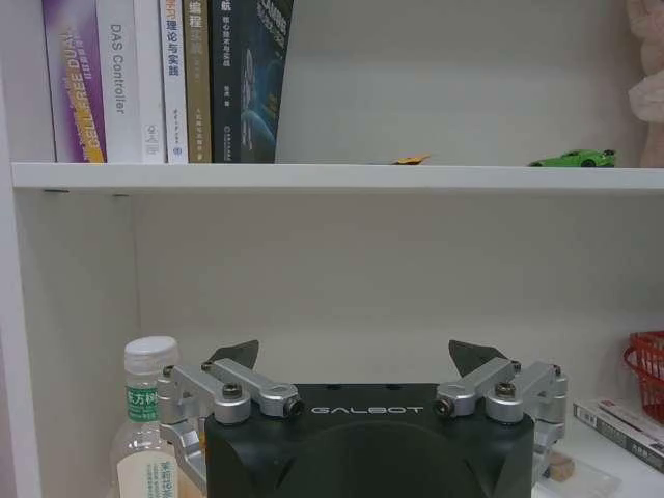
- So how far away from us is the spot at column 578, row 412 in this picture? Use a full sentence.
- Looking through the camera, the spot at column 578, row 412 is about 23.4 in away.
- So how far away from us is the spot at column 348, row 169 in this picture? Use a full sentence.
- Looking through the camera, the spot at column 348, row 169 is about 12.8 in away.
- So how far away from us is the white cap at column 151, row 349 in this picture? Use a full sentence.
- Looking through the camera, the white cap at column 151, row 349 is about 12.4 in away.
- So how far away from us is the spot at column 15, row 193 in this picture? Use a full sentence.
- Looking through the camera, the spot at column 15, row 193 is about 11.8 in away.
